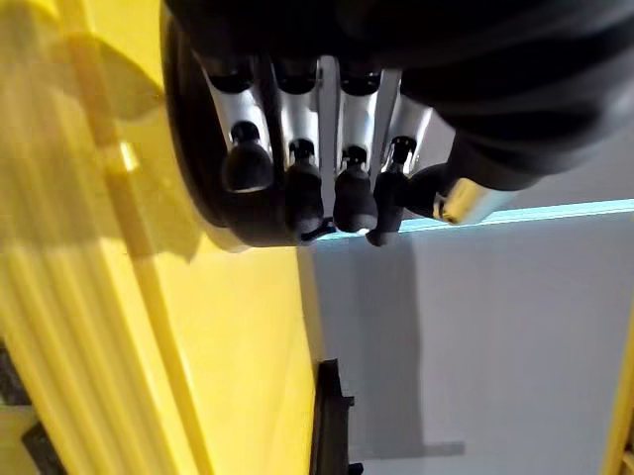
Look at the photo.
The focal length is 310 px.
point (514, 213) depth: 80.4 cm.
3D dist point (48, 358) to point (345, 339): 85.4 cm.
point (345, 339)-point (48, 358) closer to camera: Point (48, 358).
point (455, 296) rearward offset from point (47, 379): 76.2 cm.
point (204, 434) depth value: 13.1 cm.
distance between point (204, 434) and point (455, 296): 84.2 cm.
